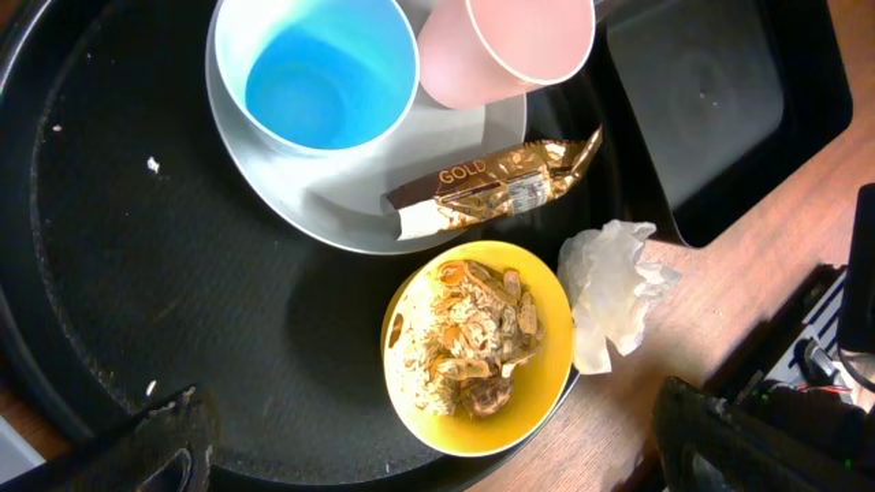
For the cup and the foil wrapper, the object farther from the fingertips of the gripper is the foil wrapper.
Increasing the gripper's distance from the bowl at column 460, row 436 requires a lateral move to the left.
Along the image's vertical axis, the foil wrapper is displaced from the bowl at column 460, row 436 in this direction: up.
